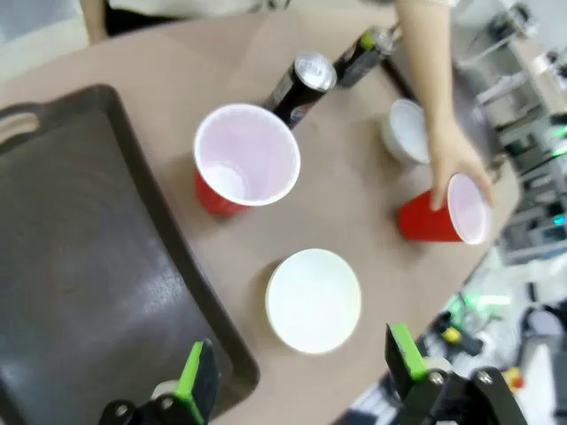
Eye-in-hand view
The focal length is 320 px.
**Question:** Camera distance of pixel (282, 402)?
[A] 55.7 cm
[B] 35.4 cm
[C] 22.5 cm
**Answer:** B

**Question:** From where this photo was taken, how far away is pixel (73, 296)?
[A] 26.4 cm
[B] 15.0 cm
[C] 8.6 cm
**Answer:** A

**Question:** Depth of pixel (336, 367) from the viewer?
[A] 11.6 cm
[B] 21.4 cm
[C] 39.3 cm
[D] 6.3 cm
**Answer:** C

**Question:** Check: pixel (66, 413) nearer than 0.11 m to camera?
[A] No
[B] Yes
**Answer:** A

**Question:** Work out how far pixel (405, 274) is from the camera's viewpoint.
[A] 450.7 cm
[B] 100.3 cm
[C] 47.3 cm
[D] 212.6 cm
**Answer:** C

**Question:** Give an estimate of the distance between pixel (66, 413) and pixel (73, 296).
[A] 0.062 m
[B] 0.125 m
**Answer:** B

